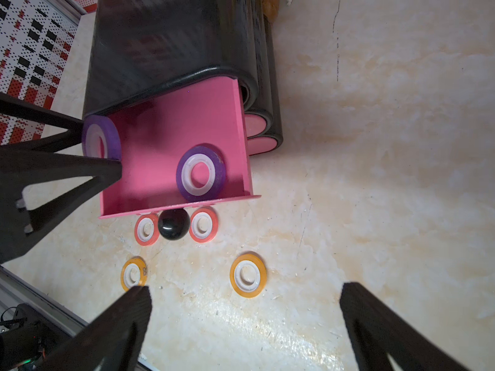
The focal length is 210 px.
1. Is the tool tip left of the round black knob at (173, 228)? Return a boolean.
false
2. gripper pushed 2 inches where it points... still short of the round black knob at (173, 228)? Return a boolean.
true
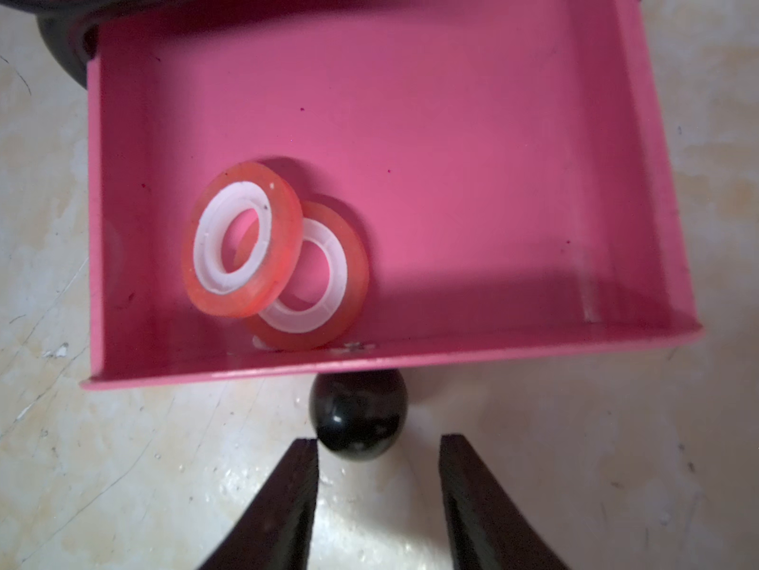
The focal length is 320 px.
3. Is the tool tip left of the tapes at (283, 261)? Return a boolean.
false
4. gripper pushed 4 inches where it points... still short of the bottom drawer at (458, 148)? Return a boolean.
false
